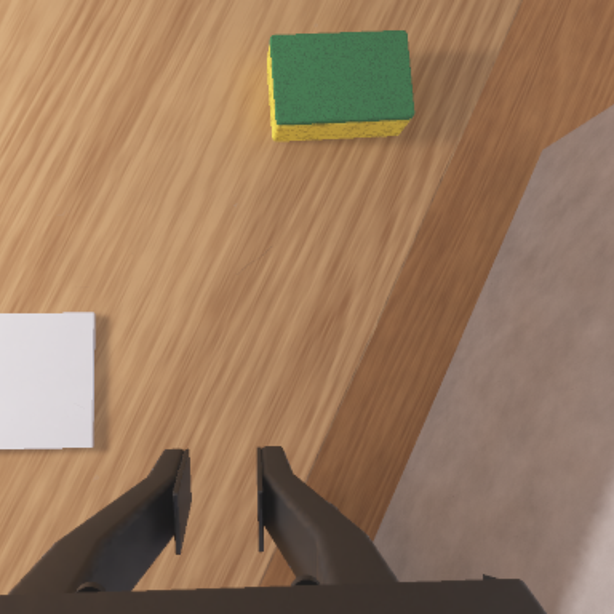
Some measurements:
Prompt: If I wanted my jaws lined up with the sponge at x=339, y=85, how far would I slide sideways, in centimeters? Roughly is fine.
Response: 7 to the right

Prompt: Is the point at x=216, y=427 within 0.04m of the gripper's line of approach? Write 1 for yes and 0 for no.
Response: 0

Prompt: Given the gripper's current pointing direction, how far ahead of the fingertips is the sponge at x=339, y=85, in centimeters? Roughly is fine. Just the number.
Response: 27

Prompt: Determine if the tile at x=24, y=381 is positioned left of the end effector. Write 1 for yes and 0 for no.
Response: 1

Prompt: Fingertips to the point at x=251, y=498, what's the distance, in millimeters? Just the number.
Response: 268

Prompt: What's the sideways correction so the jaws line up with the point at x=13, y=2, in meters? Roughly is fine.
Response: 0.17 to the left

